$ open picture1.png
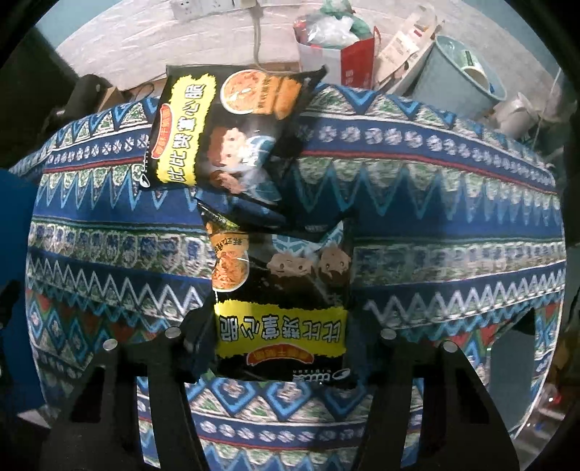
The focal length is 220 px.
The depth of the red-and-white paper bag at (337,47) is 12.2 in.
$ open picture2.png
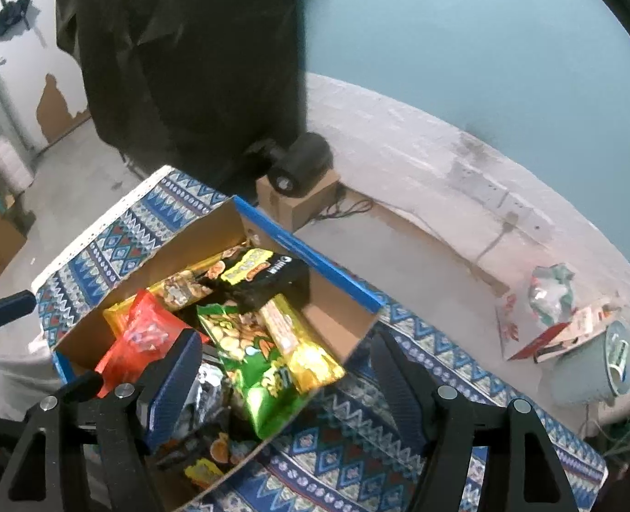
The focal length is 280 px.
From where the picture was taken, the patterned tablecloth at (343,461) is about 10.2 in away.
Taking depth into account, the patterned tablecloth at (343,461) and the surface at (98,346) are 12.9 in apart.
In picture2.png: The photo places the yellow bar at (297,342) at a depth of 9.4 in.
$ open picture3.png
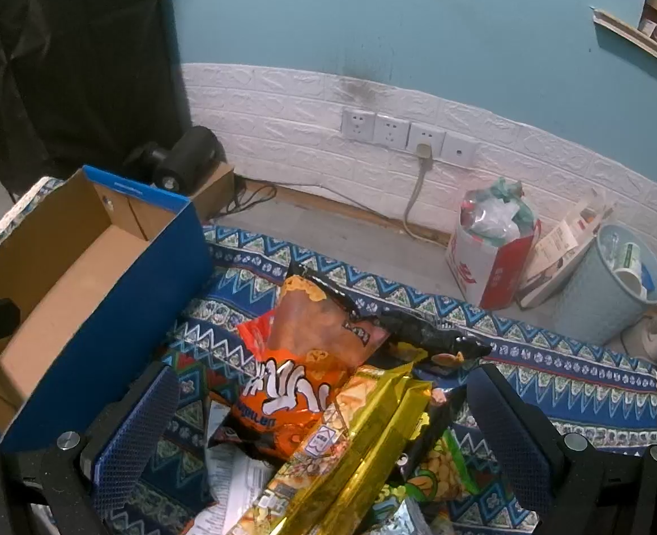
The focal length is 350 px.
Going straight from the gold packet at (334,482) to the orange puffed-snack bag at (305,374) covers 3.2 in.
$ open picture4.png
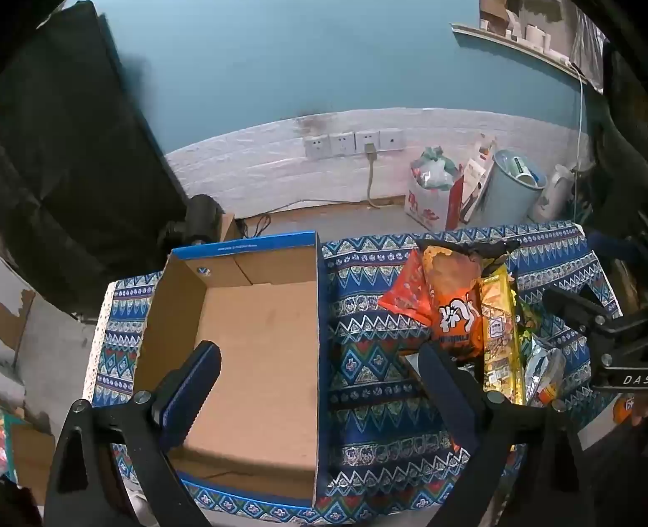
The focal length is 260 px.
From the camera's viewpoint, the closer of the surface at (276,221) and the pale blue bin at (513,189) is the pale blue bin at (513,189).
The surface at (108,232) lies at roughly 19.5 in from the camera.
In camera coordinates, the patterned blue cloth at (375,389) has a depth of 11.2 in.
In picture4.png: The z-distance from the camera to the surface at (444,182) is 28.3 in.
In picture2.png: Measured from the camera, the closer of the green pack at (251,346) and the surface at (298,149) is the green pack at (251,346).
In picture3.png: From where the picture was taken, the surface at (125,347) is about 11.5 in away.
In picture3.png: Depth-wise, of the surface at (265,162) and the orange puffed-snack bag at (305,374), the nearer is the orange puffed-snack bag at (305,374).
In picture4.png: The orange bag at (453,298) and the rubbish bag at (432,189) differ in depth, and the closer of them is the orange bag.
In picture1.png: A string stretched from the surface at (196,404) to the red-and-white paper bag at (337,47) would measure 21.4 in.
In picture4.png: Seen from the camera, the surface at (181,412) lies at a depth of 2.6 in.
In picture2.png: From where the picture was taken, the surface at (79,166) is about 46.7 in away.
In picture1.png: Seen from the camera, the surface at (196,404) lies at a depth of 4.5 in.
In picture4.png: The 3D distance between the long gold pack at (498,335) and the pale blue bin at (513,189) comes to 28.8 in.
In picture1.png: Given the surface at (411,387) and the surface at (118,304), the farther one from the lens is the surface at (118,304).
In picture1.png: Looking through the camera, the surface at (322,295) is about 3.5 in away.
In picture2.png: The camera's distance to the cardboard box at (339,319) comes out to 13.8 in.
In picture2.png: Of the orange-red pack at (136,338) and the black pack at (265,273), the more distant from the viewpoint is the black pack.
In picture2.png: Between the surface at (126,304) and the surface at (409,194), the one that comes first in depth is the surface at (126,304).
